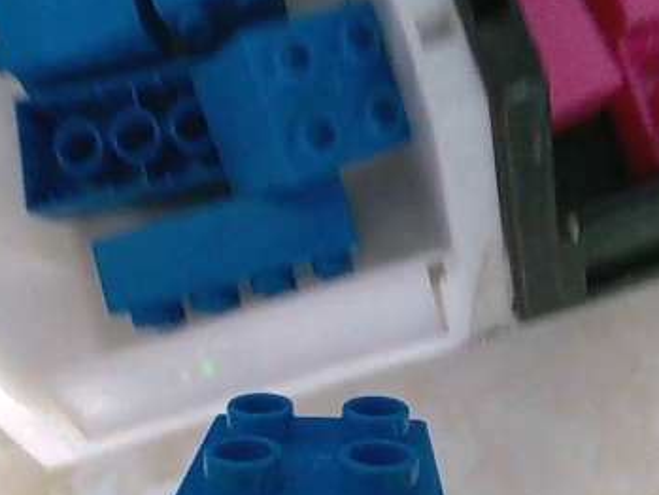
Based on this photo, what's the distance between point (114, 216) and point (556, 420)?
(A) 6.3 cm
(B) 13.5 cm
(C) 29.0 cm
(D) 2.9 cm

B

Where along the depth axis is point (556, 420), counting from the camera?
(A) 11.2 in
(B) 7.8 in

B

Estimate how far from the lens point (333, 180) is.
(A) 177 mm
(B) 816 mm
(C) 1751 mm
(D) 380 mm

A

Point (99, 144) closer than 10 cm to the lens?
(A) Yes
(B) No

B

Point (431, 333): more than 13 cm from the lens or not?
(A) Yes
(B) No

A

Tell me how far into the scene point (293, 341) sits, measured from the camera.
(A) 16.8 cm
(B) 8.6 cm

A

